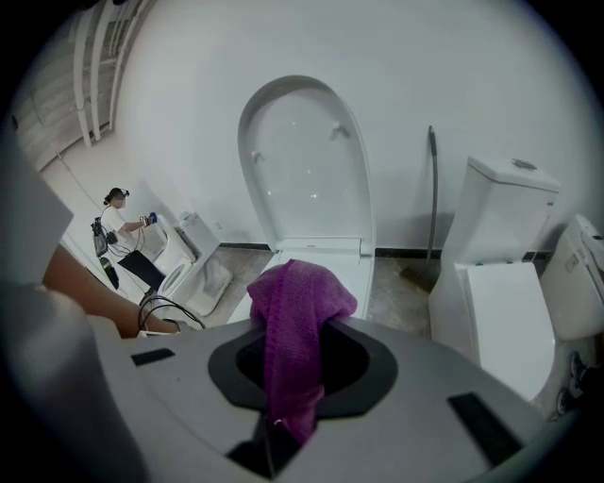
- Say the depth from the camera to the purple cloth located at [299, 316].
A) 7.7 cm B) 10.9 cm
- A
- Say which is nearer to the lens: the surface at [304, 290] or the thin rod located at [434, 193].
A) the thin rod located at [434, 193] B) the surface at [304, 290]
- B
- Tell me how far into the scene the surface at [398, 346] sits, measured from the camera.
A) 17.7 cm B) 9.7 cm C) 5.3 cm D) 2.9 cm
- C
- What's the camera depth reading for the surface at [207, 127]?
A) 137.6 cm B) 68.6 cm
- B
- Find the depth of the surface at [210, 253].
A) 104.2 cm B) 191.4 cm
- A
